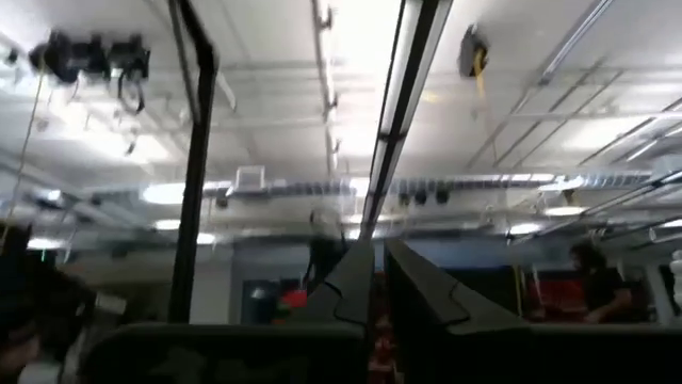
As far as I can tell, the spot at pixel (101, 85) is 7.1ft from the camera.
The spot at pixel (437, 100) is at a depth of 8.0ft.
Measured from the camera, the farther of the spot at pixel (555, 171) and the spot at pixel (583, 136) is the spot at pixel (555, 171).
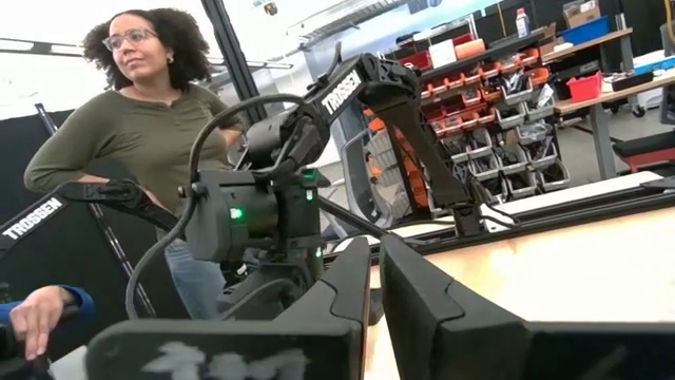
As far as I can tell, the spot at pixel (397, 182) is 8.6ft from the camera.
The spot at pixel (112, 221) is at a depth of 6.9ft.
Measured from the camera, the farther of the spot at pixel (37, 76) and the spot at pixel (308, 194) is the spot at pixel (37, 76).
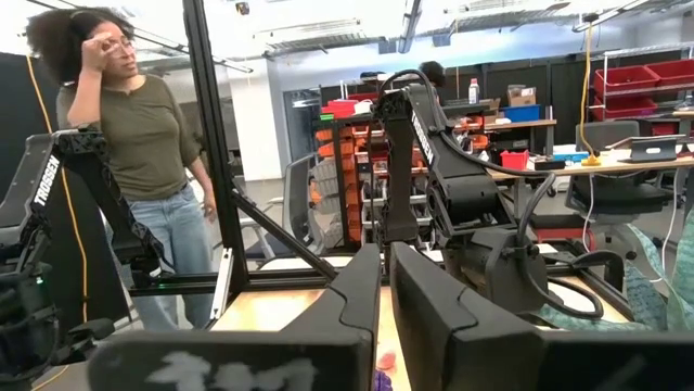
As far as I can tell, the spot at pixel (225, 327) is 2.1ft from the camera.
The spot at pixel (49, 86) is at a depth of 6.6ft.
Measured from the camera, the farther of the spot at pixel (639, 57) and the spot at pixel (255, 286) is the spot at pixel (639, 57).
